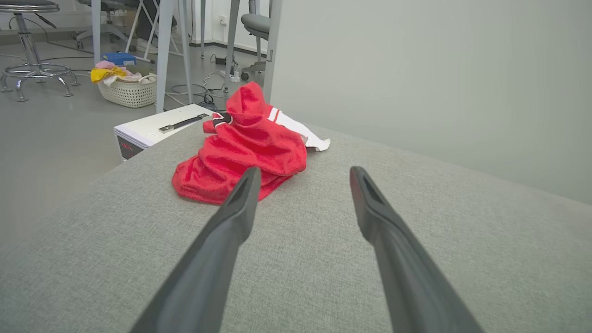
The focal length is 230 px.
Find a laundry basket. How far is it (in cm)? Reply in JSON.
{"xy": [130, 94], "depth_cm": 112.8}
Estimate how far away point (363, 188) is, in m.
0.089
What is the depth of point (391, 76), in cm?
63.3
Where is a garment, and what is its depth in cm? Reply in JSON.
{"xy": [251, 142], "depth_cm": 28.7}
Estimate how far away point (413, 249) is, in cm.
6.5
